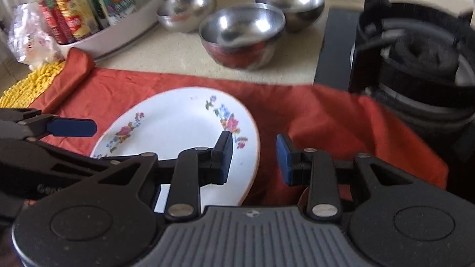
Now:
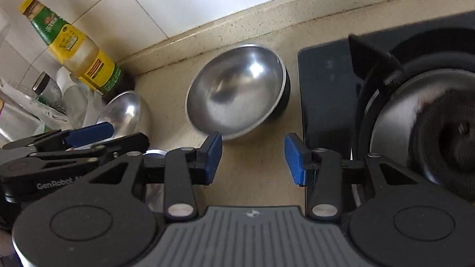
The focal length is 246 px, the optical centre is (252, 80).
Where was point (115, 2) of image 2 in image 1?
out of view
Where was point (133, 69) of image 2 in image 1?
out of view
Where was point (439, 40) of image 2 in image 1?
[419, 10]
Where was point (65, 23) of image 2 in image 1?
out of view
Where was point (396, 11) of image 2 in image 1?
hidden
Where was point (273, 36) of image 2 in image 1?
out of view
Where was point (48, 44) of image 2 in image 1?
out of view
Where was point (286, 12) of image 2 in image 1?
out of view
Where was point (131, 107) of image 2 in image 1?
out of view
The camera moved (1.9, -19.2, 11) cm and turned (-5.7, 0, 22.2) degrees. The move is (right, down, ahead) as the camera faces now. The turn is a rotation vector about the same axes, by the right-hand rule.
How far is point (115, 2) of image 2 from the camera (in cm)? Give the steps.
Same point in image 1: out of view, so can't triangulate
Estimated depth ≈ 34.0 cm
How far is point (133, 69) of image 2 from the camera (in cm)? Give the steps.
Same point in image 1: out of view, so can't triangulate
Estimated depth ≈ 44.9 cm
